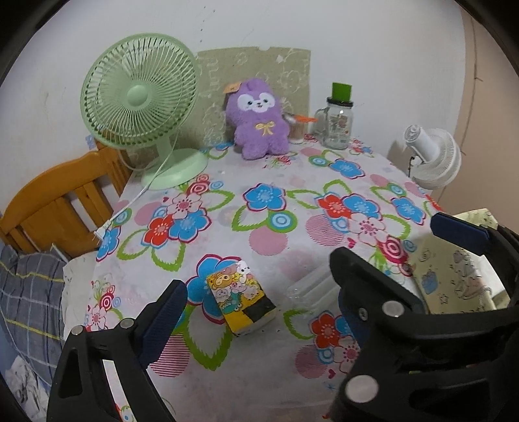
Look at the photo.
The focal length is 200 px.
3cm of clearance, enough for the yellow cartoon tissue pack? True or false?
false
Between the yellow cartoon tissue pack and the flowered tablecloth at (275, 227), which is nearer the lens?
yellow cartoon tissue pack
